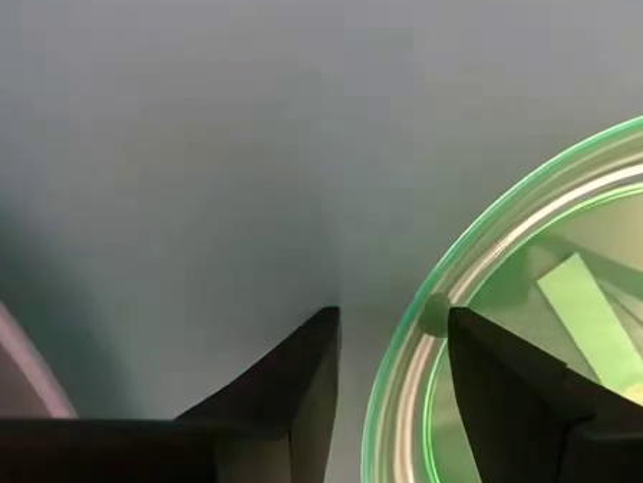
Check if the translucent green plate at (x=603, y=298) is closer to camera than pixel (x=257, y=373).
nope
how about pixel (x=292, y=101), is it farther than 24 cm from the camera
nope
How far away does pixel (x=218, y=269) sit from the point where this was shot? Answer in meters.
0.110 m
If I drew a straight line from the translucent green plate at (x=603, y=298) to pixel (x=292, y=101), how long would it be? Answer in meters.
0.095 m
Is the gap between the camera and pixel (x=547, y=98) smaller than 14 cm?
yep
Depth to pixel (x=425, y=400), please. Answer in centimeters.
12.5 cm
